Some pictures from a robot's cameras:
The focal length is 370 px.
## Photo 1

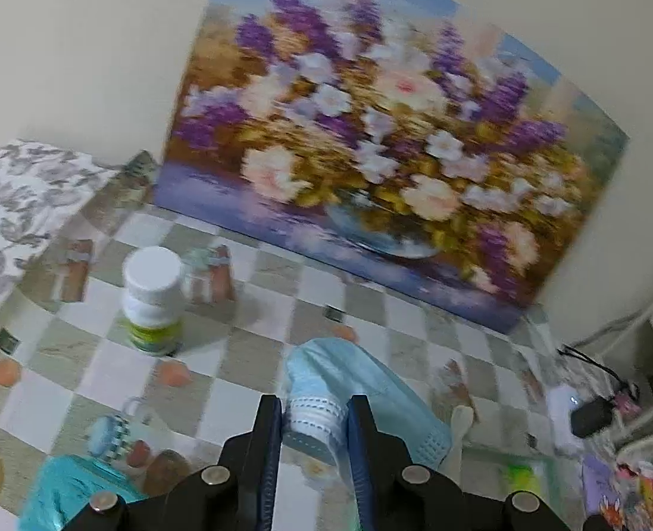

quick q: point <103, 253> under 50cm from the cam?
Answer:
Yes.
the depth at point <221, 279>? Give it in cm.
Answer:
43.0
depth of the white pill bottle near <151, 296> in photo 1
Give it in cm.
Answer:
26.9
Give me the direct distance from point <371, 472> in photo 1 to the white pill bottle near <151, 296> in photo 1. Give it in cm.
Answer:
24.7
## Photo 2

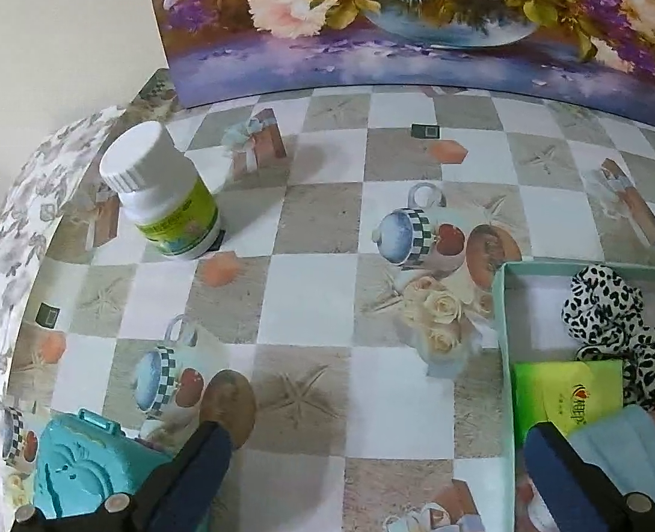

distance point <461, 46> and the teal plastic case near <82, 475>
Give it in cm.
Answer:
44.3
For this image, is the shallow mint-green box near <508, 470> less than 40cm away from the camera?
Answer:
Yes.
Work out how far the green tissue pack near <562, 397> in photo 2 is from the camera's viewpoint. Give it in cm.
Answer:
15.1
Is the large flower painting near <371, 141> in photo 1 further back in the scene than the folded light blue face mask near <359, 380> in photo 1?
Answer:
Yes.
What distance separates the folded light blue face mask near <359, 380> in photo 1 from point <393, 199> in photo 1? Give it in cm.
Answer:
36.8
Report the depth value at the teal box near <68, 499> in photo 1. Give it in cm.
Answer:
14.5
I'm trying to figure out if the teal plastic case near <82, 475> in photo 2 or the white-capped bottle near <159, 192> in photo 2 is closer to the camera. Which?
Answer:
teal plastic case
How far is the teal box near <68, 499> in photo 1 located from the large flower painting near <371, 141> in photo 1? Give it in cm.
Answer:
46.4
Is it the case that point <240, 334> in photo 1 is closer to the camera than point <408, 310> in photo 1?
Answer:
Yes.
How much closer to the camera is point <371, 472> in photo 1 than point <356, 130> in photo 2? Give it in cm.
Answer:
24.9
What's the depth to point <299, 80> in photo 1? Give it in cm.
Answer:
40.3
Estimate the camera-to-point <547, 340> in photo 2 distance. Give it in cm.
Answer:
19.7
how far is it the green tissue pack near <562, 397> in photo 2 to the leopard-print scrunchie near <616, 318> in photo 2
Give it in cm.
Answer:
6.4
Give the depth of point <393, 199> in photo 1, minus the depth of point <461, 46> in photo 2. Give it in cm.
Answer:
16.0
